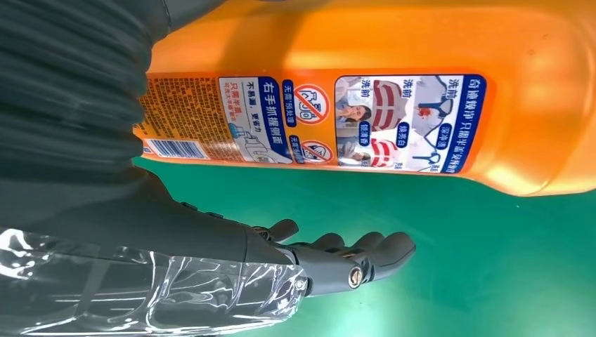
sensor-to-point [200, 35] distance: 11.9 cm
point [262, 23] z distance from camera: 11.2 cm
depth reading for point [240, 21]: 11.4 cm
